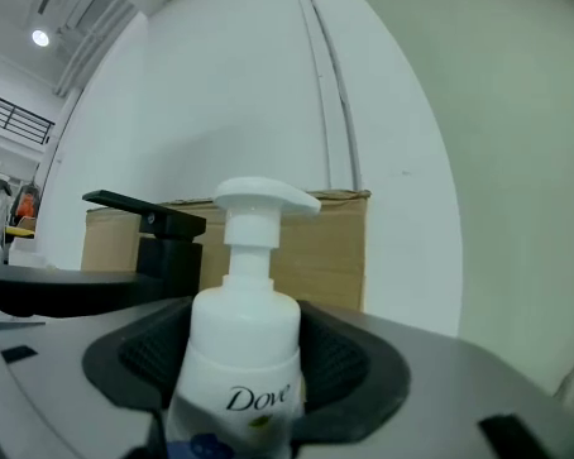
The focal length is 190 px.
The range from the camera to the spot at (204, 376) is 64 mm.
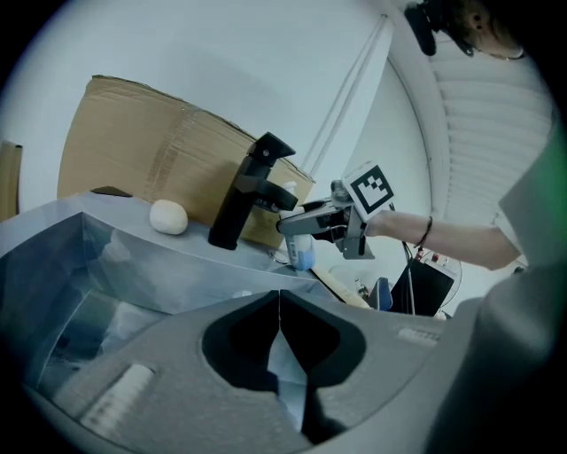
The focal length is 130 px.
The range from the camera to the spot at (350, 237) is 194 mm.
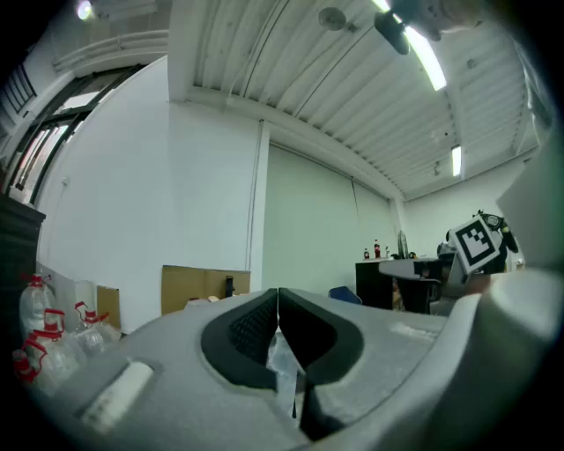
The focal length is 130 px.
The range from the camera to the spot at (270, 212) is 1382 mm.
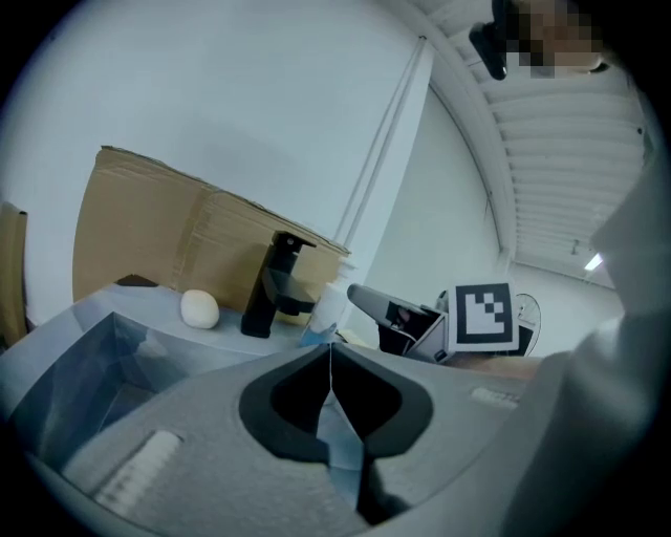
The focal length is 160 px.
The range from the camera to the spot at (375, 296) is 173 mm.
